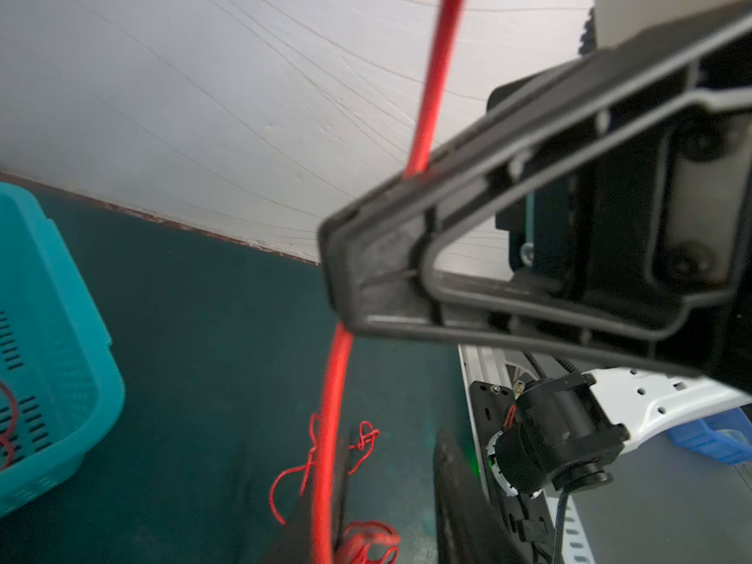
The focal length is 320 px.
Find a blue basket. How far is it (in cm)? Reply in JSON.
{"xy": [27, 335], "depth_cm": 29.3}
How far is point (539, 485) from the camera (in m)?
0.344
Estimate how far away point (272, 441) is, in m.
0.316
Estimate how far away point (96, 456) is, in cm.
26.1
